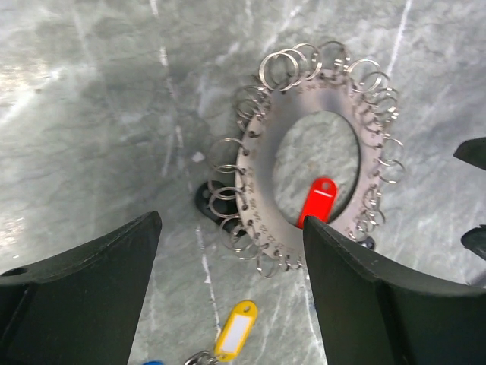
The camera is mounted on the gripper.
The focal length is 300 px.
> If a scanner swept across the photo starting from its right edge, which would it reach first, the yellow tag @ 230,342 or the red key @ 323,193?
The red key
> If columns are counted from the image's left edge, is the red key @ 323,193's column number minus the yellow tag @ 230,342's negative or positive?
Positive
